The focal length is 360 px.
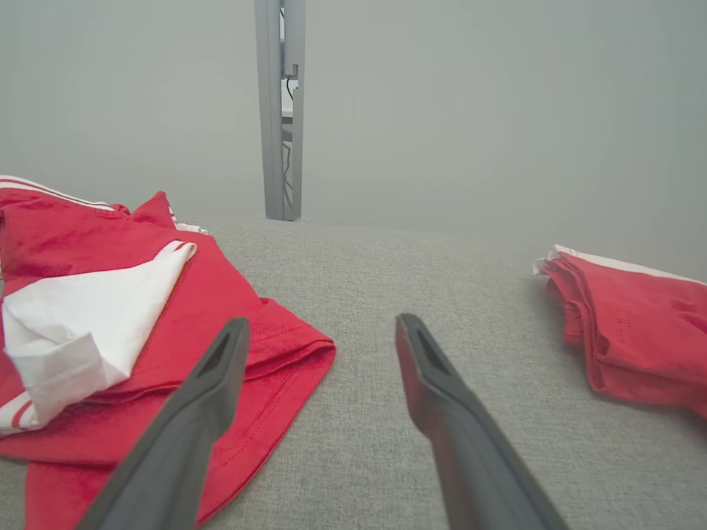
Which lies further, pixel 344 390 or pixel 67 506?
pixel 344 390

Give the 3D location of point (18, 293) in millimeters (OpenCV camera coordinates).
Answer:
(-193, 17, 188)

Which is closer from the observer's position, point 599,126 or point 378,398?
point 378,398

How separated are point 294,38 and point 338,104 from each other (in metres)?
0.120

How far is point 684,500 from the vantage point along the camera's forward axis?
0.568 feet

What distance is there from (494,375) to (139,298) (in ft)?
0.712

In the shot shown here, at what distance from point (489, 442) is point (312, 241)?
12.12 inches

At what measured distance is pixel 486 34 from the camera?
553mm

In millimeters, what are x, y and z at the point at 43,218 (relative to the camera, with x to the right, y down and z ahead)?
(-214, -32, 227)

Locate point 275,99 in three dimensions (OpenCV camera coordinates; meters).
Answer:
(-0.131, -0.279, 0.602)

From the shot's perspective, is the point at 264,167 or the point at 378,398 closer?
the point at 378,398

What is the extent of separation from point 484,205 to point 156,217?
1.847 feet

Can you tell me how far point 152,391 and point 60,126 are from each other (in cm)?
69.6

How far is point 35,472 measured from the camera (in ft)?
0.459

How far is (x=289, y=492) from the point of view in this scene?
0.154 metres

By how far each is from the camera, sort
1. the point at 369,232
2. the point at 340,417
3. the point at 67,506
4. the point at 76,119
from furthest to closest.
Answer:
the point at 76,119, the point at 369,232, the point at 340,417, the point at 67,506

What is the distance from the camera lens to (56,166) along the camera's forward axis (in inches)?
25.49

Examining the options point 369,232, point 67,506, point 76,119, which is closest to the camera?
point 67,506

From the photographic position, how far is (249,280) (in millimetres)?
283

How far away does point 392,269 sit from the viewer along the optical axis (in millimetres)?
326

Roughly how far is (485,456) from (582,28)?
0.682m

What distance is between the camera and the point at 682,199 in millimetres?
666

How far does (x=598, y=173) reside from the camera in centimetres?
64.9
